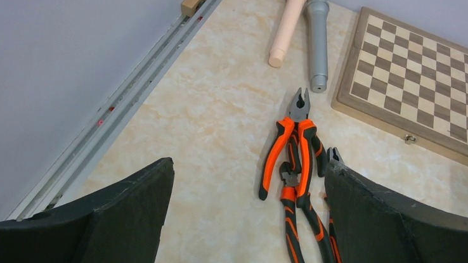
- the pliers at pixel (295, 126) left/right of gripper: Right.
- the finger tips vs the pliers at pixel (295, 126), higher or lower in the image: Lower.
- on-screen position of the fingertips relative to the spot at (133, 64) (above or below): Below.
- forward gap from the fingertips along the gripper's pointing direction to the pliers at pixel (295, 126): 19.7 centimeters.
